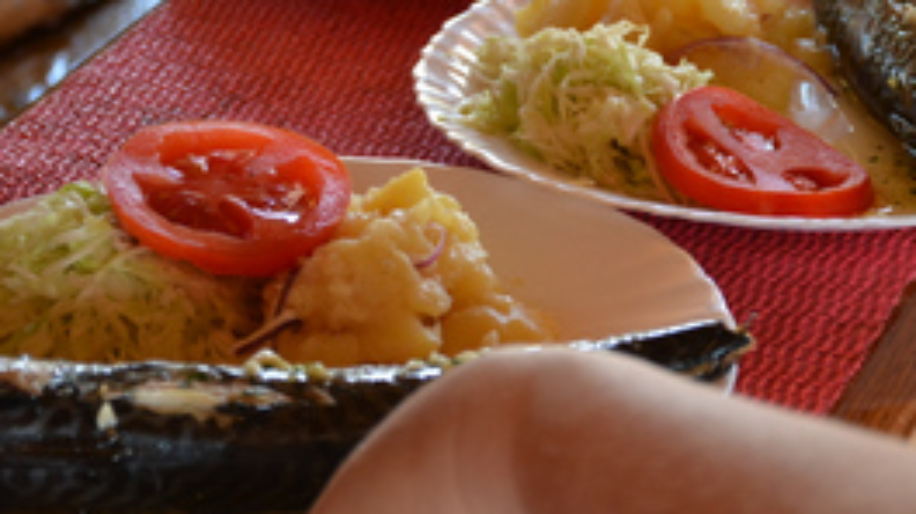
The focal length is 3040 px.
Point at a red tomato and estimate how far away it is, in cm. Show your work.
Position in the image: (227, 196)
Opposite edges: (102, 182), (348, 206)
Span in pixels = √((348 − 102)² + (206 − 182)²) = 247 px
Actual span ≈ 6.9 cm
Depth = focal length × actual span / span in pixels = 3040 × 6.9 / 247 = 84.9 cm
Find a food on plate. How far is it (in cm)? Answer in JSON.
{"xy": [150, 428], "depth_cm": 75.4}
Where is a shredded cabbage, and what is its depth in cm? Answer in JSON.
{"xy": [71, 293], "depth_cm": 82.0}
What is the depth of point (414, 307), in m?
0.82
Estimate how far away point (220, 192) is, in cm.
85.1
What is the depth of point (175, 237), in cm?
82.8
